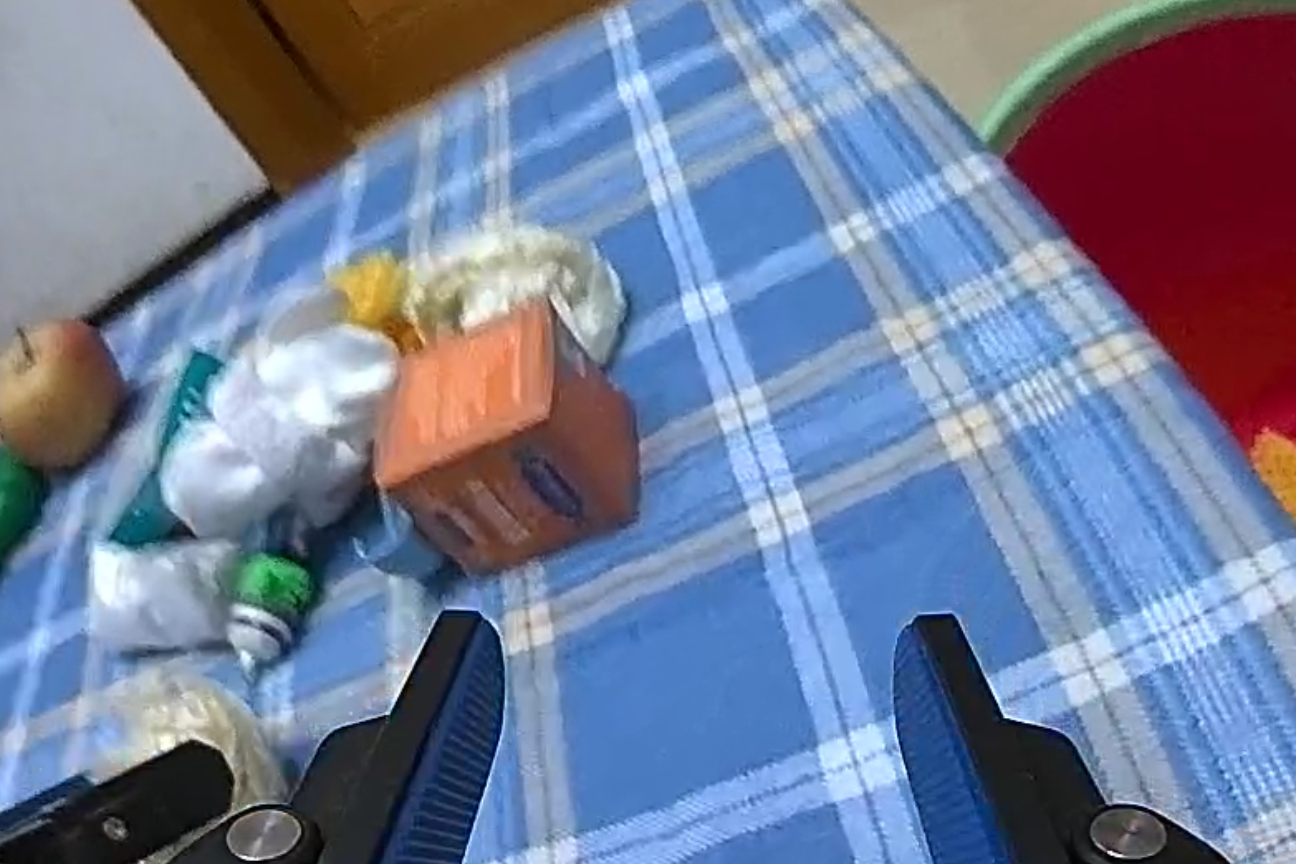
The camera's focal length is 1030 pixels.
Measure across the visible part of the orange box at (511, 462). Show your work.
Real size ≈ 5.9 cm
Edge pixels: (459, 334), (548, 551)
Size in the image = √((548 - 459)² + (551 - 334)²) = 235 px
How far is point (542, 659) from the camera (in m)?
0.234
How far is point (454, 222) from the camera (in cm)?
40.4
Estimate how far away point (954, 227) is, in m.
0.276
